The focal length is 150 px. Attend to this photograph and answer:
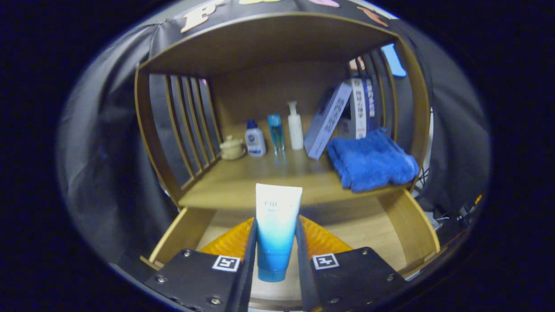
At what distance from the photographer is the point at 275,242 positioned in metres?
0.107

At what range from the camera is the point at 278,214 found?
114 mm

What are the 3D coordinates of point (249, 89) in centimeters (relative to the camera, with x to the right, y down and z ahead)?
(-10.0, -27.6, 47.8)

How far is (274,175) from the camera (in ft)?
1.157

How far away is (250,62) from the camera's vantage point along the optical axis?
0.386m

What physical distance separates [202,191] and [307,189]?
241mm

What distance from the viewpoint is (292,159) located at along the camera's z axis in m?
0.432

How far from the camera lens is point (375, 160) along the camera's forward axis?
0.236 meters

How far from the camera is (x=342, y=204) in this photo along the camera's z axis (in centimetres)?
36.0

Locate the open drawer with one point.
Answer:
(414,230)

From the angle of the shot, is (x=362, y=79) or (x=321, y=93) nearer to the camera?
(x=362, y=79)

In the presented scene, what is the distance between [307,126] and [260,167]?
10.02 inches

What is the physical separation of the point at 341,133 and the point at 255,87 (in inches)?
13.82

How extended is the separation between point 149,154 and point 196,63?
0.282 meters

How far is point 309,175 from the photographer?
0.334 meters

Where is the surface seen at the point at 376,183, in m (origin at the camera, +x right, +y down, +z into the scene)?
(0.180, 0.054, 0.222)

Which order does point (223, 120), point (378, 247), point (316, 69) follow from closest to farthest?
point (378, 247) → point (316, 69) → point (223, 120)

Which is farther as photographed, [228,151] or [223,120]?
[223,120]
